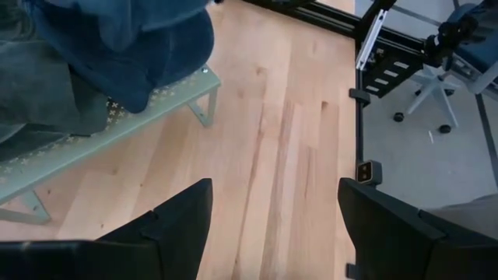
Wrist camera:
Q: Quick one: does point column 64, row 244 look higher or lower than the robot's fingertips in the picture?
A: In the picture, point column 64, row 244 appears lower than the robot's fingertips.
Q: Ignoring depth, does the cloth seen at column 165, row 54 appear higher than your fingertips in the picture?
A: Yes.
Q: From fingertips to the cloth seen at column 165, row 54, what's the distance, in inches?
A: Something like 10.7 inches.
